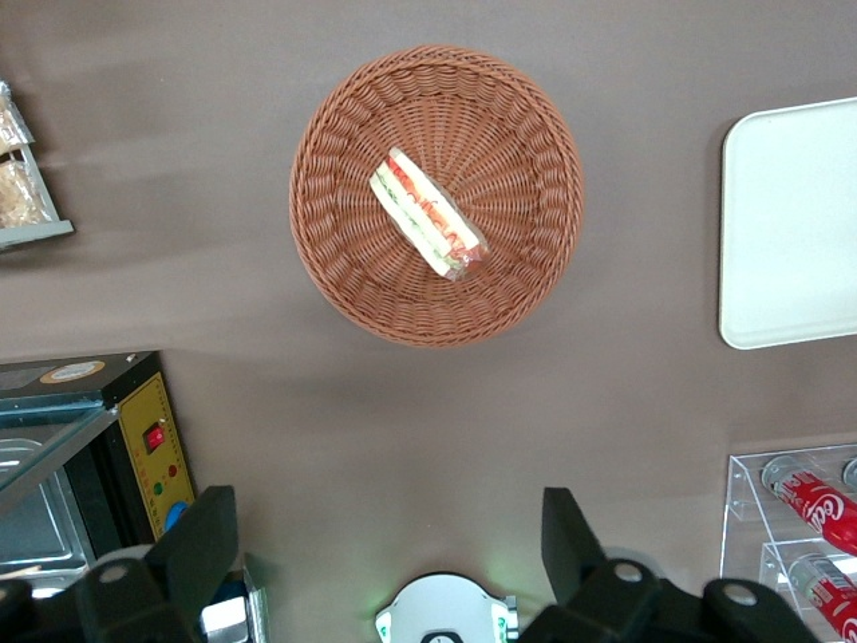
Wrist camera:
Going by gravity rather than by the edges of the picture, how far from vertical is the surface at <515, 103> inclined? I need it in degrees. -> 25
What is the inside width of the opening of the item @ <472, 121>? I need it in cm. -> 27.3
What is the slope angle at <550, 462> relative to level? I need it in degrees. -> 0
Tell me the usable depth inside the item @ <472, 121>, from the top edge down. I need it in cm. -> 4.5
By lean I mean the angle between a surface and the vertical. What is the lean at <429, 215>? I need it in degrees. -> 49
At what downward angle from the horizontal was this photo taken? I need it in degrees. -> 73
